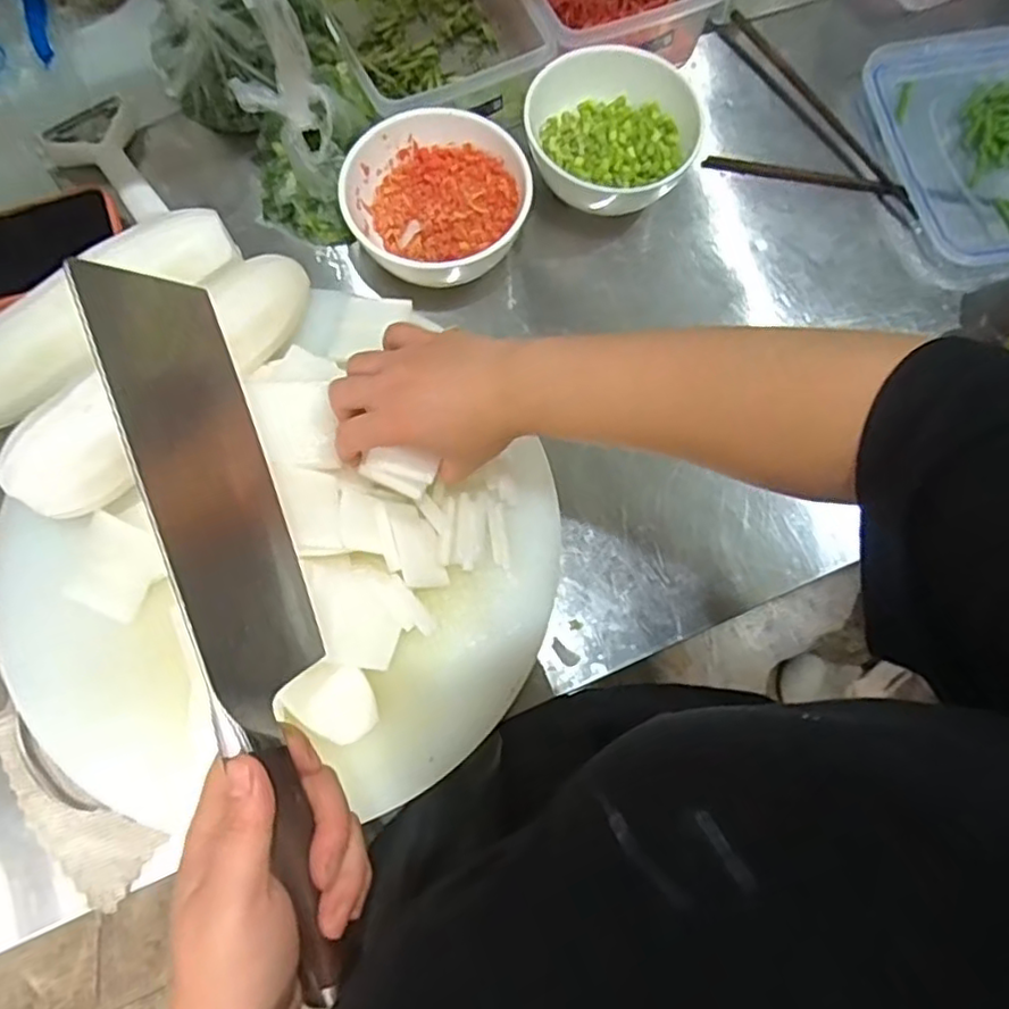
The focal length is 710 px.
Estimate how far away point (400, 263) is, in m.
0.51
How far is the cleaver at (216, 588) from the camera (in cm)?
30.9
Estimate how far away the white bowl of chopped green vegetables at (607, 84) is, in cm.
55.9
